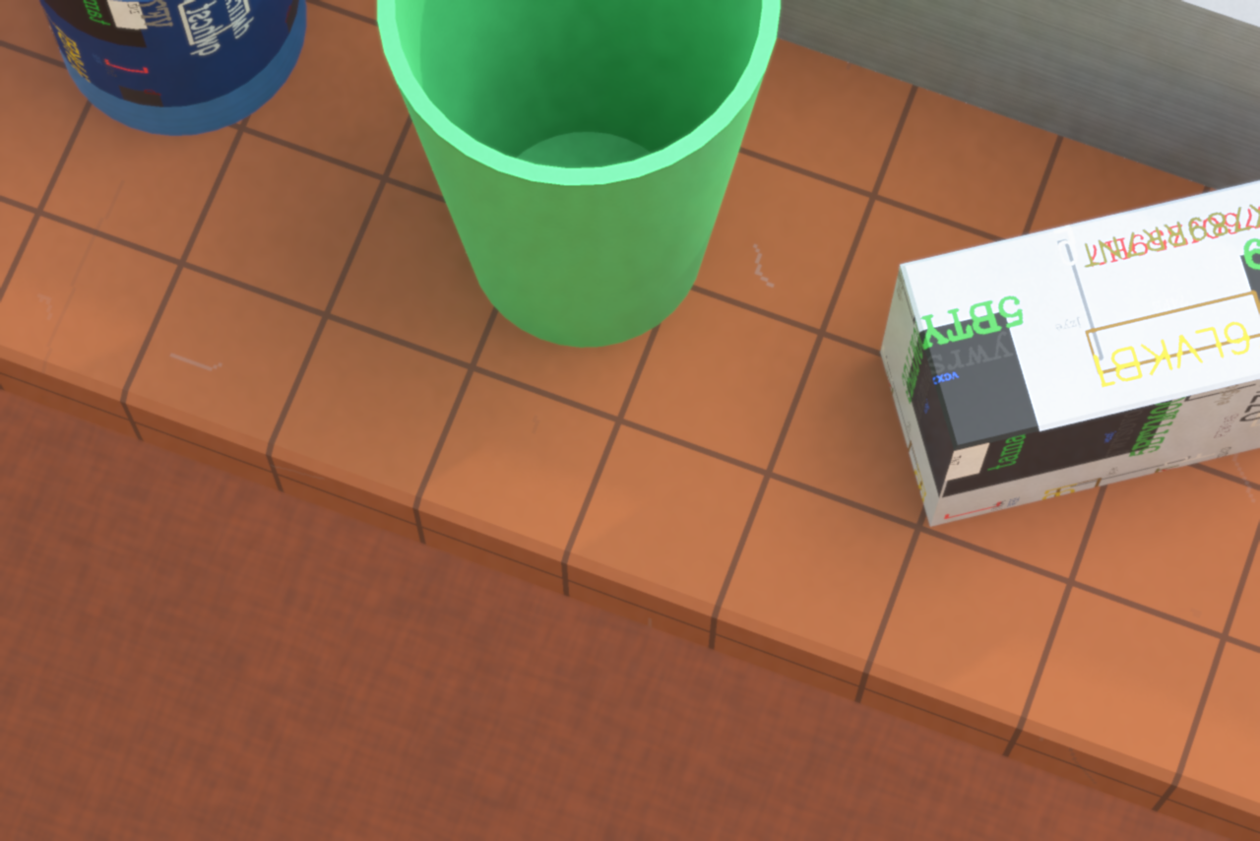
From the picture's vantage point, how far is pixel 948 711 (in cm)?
64.4

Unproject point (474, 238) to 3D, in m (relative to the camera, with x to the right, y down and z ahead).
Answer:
(-0.029, -0.034, 0.610)

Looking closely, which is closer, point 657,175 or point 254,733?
point 657,175

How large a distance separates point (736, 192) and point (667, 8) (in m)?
0.065

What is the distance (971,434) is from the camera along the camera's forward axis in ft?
1.965

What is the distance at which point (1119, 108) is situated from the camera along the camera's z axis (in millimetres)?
651

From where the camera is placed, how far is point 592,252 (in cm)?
58.9

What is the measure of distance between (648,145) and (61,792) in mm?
922

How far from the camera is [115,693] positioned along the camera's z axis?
60.32 inches

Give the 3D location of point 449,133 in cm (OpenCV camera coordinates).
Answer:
(-3.0, -4.8, 55.1)

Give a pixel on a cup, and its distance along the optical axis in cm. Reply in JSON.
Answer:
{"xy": [581, 113], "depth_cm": 66.1}

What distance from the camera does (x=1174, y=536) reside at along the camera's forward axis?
647 millimetres

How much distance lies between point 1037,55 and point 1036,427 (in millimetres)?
84

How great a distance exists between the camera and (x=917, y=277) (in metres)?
0.608

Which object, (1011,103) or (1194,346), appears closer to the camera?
(1194,346)

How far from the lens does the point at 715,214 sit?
61.8 cm

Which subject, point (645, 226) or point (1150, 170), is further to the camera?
point (1150, 170)

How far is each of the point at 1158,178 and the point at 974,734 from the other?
0.390 ft
